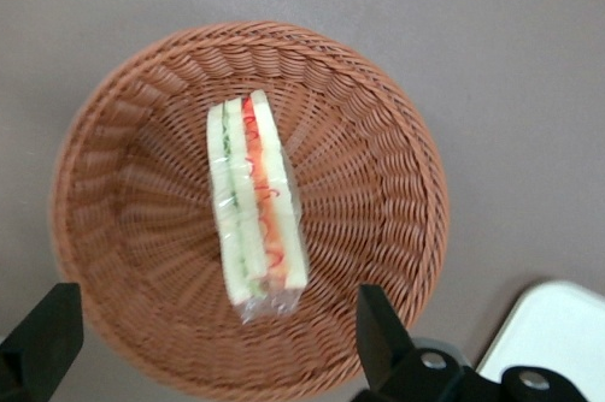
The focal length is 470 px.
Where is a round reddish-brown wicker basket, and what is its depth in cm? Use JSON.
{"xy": [111, 210], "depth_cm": 38.5}
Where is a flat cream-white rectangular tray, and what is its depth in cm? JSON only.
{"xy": [580, 342], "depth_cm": 41.1}
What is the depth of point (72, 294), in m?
0.142
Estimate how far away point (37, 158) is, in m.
0.397
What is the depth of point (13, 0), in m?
0.379
